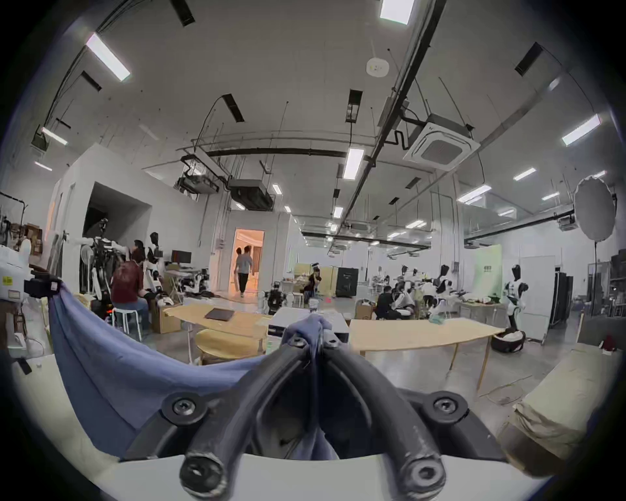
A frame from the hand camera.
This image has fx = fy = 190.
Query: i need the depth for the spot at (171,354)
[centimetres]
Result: 160.7 cm
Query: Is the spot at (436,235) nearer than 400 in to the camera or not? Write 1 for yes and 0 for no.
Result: 1
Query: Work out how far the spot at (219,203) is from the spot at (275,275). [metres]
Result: 3.147 m
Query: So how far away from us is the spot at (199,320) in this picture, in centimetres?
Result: 127.9 cm
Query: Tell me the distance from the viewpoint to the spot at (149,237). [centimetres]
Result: 354.0 cm
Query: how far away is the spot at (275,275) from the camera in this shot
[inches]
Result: 243.8 in
